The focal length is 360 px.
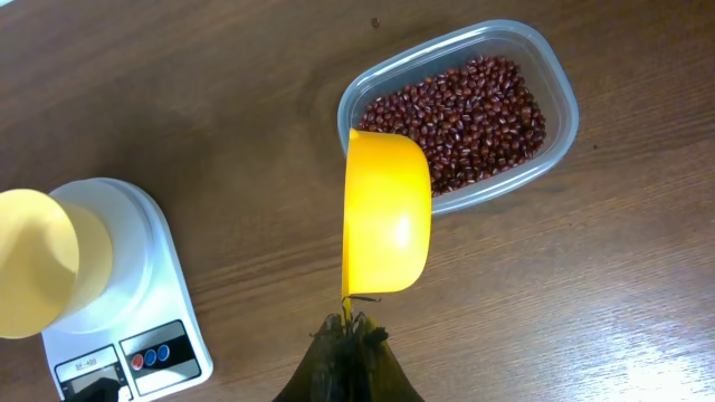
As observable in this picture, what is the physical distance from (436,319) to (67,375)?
0.353m

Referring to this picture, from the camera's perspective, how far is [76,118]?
1.310 feet

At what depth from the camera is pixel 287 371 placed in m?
0.331

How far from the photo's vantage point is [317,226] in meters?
0.341

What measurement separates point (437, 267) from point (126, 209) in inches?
11.38

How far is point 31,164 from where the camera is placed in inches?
15.83

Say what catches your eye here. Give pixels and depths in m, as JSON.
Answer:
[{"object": "scale", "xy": [135, 302], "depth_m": 0.330}, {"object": "yellow scoop", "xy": [387, 212], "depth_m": 0.095}, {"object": "bowl", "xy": [40, 262], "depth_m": 0.337}]

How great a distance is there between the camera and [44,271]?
1.100ft

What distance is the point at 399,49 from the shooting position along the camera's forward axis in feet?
1.139

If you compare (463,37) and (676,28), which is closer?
(463,37)

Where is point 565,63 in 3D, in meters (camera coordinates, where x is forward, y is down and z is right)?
(0.321, -0.122, 0.189)

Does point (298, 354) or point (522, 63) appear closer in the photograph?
point (522, 63)

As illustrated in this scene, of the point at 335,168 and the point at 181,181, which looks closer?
the point at 335,168

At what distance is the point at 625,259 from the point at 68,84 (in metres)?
0.586

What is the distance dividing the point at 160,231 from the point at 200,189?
0.180 feet

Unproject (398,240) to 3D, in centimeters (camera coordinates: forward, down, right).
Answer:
(9.5, 1.1, 1.2)

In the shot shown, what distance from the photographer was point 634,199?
0.299m

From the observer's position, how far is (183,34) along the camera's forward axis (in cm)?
38.9
